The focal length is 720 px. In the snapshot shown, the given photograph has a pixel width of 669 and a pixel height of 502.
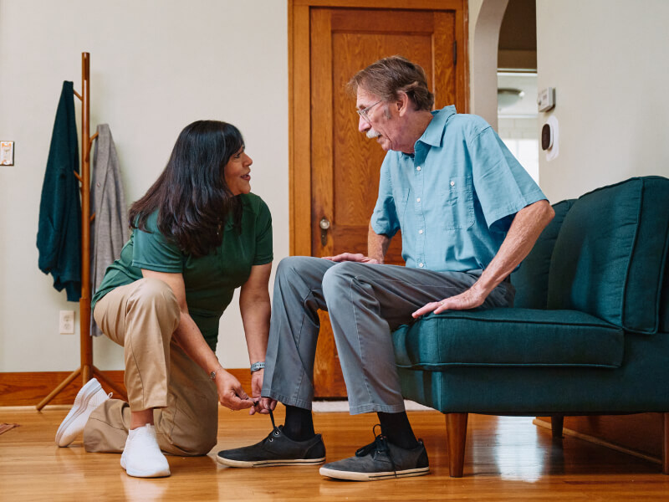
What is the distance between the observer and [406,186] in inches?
82.1

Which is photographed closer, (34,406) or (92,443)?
(92,443)

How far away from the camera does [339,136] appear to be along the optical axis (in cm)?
385

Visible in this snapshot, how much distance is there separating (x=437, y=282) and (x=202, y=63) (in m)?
2.44

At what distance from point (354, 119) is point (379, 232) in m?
1.71

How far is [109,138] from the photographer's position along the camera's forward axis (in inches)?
143

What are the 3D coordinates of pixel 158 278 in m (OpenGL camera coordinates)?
(-0.47, -0.07, -1.92)

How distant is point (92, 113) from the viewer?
370cm

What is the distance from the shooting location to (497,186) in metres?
1.80

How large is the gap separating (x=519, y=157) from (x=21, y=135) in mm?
7287

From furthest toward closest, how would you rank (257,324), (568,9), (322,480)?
(568,9), (257,324), (322,480)

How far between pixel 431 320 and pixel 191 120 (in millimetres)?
2432

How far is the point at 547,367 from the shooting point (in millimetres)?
1729

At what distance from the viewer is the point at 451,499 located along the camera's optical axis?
148cm

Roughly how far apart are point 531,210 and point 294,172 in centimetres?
219

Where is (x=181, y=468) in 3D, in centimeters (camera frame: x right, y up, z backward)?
(-40, -56, -185)

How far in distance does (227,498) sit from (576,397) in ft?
2.82

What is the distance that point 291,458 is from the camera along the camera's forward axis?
184cm

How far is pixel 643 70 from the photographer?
87.0 inches

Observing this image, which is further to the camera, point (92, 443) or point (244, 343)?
point (244, 343)

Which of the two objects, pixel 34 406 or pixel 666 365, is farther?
pixel 34 406

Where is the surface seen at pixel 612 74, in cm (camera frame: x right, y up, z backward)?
(93, 59, -240)

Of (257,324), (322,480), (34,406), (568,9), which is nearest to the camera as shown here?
(322,480)
